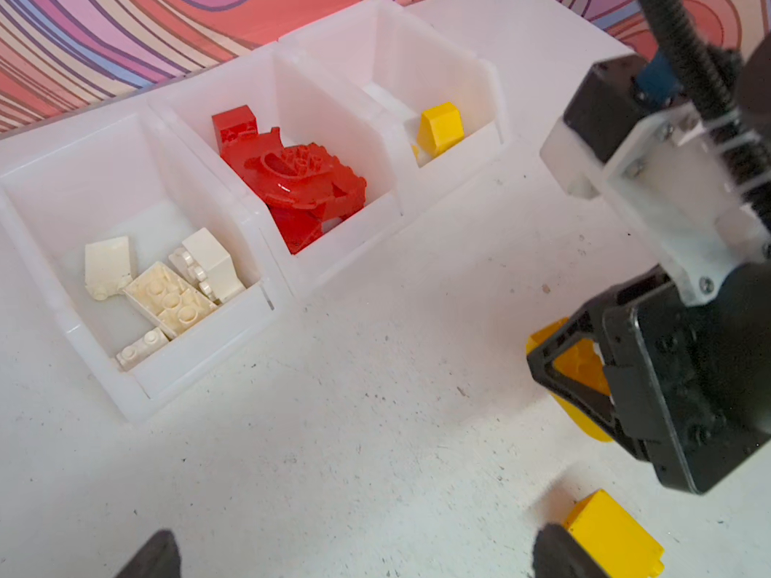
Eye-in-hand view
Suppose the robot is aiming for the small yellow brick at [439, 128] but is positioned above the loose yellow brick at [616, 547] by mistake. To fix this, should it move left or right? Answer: left
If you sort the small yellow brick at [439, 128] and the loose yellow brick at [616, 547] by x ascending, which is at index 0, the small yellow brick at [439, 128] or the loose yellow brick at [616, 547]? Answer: the small yellow brick
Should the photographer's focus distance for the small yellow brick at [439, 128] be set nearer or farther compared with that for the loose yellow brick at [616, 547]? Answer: farther
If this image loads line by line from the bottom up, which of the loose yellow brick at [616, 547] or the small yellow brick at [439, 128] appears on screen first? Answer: the loose yellow brick
